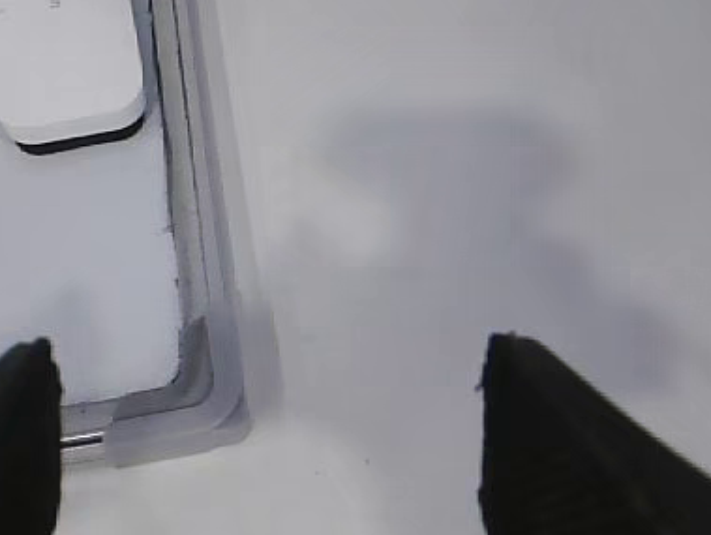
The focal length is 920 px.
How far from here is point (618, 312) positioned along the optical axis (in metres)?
0.332

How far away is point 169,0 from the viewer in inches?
15.79

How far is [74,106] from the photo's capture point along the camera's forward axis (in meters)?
0.344

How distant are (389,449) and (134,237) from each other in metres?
0.121

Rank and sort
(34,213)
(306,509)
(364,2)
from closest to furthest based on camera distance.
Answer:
1. (306,509)
2. (34,213)
3. (364,2)

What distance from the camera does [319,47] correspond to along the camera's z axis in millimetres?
392

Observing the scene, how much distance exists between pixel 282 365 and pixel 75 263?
3.40 inches

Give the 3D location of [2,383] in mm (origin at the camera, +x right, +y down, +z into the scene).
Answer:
(-39, 13, 100)

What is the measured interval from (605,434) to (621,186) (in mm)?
281

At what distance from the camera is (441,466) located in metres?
0.302

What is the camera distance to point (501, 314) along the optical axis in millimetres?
330

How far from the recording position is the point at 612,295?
1.101ft

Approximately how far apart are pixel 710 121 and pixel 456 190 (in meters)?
0.107

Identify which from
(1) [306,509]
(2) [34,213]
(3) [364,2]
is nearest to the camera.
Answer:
(1) [306,509]

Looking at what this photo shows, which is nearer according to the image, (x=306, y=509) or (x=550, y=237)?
(x=306, y=509)

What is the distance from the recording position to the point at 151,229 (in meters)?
0.339

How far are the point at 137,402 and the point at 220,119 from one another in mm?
128

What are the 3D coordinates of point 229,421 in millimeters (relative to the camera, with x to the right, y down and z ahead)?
(-40, 49, 297)

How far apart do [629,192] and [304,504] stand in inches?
6.68

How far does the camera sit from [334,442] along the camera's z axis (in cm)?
30.4

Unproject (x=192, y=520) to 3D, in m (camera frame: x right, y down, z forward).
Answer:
(-0.051, 0.079, 0.290)

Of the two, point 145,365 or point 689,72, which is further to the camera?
point 689,72
